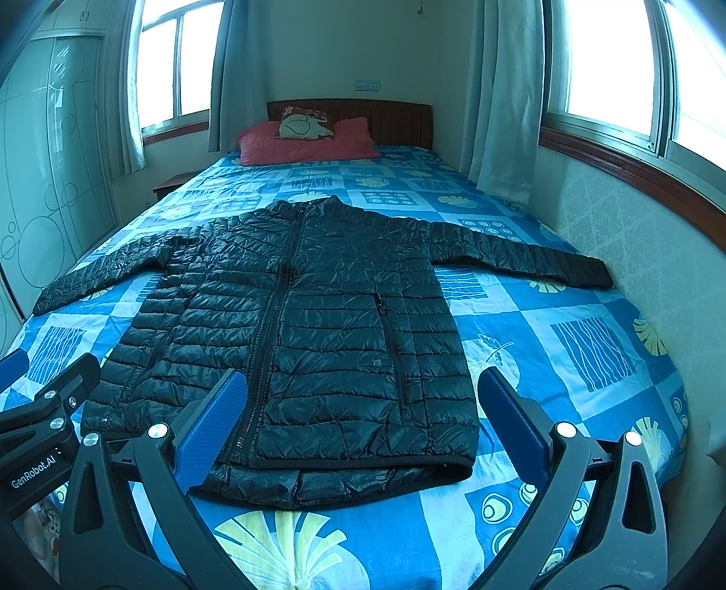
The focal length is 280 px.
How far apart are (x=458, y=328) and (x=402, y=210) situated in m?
0.464

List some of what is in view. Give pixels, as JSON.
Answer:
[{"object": "window sill", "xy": [636, 172]}]

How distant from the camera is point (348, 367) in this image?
29.7cm

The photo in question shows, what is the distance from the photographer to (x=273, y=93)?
1.489m

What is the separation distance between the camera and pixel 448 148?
1.480 meters

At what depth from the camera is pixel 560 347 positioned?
352mm

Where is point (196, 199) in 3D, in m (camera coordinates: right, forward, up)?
(-0.628, 0.870, 0.351)

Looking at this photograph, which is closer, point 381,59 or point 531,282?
point 531,282

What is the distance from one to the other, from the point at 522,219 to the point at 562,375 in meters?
0.621

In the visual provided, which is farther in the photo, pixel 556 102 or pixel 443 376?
pixel 556 102

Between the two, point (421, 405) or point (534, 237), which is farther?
point (534, 237)

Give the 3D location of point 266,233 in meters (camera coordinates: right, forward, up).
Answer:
(-0.210, 0.567, 0.127)

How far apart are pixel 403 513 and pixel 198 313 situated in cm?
35.3

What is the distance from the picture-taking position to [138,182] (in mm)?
1643

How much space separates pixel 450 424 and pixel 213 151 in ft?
6.832

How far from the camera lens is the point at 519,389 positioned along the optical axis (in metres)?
0.296

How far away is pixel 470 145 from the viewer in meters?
0.995

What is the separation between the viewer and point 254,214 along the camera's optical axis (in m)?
0.652
